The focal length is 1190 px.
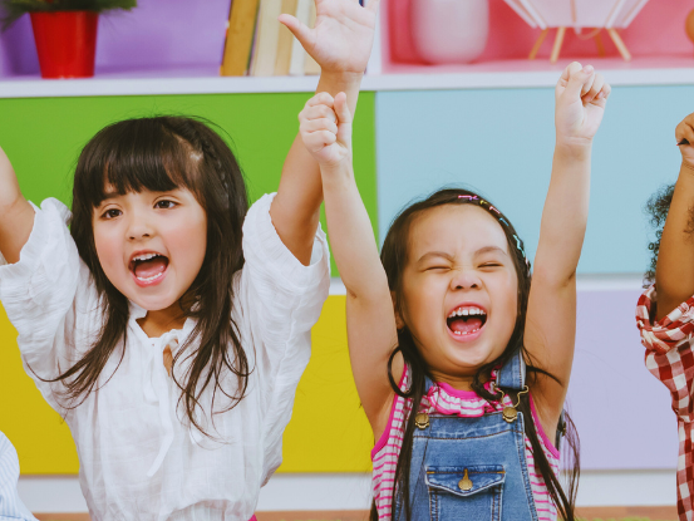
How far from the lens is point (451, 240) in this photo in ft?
4.55

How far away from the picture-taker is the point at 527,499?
4.52 ft

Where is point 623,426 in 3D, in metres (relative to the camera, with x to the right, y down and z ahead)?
(0.58, 0.35, 2.46)

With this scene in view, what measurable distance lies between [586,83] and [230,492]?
620 millimetres

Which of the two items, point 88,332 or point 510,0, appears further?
point 510,0

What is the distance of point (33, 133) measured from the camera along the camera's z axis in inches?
95.4

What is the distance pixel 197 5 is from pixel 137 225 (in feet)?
5.11

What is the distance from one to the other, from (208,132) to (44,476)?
1.39m

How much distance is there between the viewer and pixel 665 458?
2459 millimetres

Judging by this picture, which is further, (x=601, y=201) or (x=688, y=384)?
(x=601, y=201)

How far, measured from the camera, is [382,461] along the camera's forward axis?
1.40 metres

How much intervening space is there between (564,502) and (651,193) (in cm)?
105

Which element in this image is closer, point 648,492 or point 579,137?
point 579,137

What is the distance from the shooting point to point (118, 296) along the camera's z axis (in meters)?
1.43

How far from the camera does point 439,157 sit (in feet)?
7.81

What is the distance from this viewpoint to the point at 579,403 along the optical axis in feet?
8.03

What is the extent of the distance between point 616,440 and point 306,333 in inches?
48.9

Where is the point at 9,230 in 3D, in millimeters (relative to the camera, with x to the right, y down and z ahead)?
(-408, -36, 1476)

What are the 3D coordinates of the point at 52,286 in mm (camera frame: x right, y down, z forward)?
(-336, 31, 1386)

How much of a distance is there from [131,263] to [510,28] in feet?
5.29

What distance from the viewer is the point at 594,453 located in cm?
247
